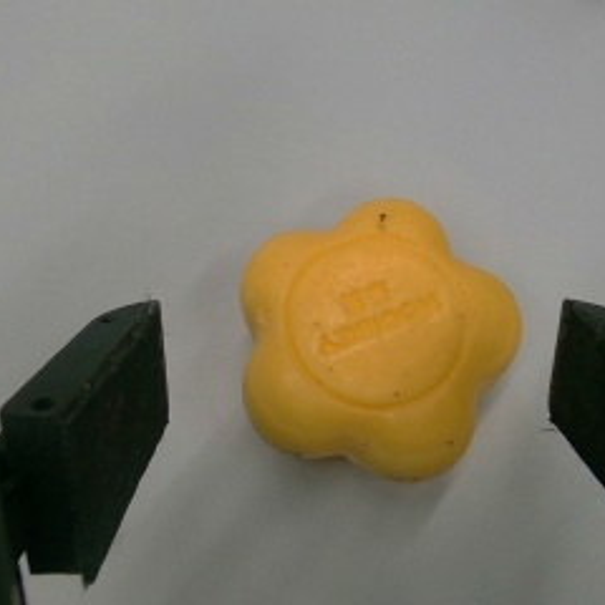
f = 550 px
* **the yellow flower-shaped soap breadth (cm):** 5.9
* **the yellow flower-shaped soap depth (from camera) (cm):** 11.5
